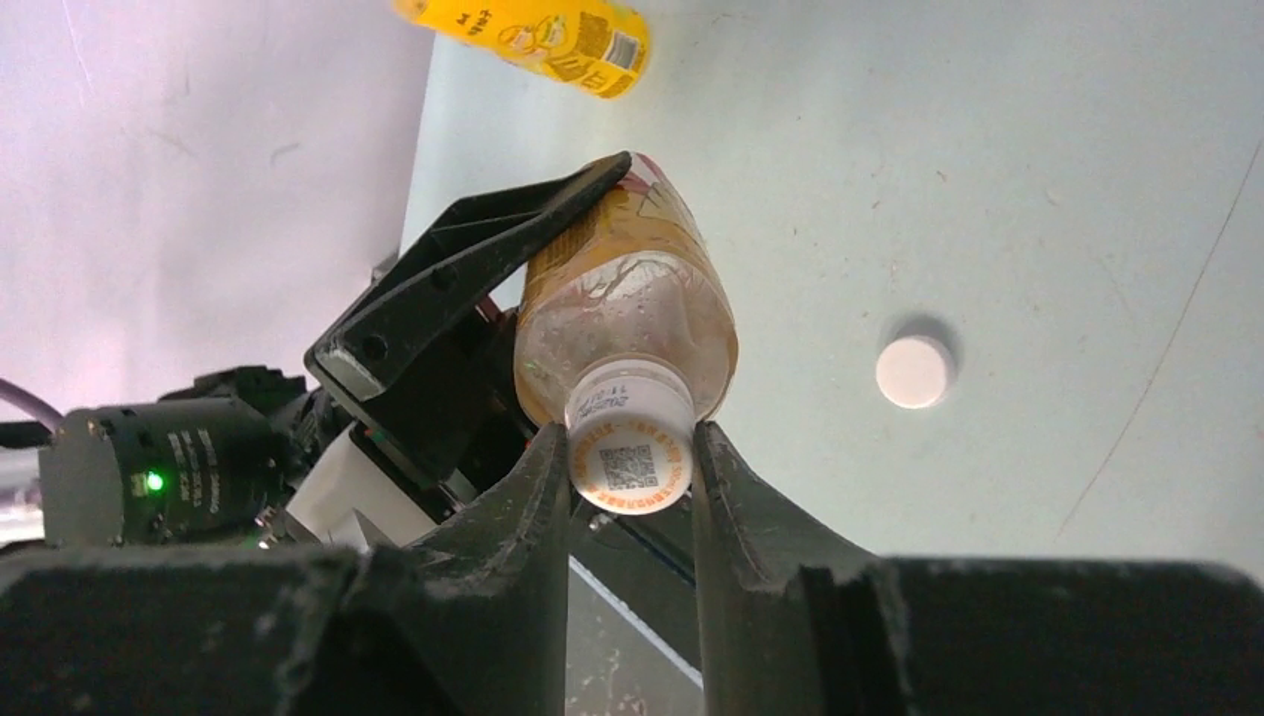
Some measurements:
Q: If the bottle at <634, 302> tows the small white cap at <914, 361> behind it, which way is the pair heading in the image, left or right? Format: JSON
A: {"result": "left"}
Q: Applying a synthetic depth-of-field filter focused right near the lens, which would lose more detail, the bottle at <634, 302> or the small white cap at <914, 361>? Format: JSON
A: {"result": "the small white cap"}
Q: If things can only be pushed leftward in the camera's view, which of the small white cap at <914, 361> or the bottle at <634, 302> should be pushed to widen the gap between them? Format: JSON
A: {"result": "the bottle"}
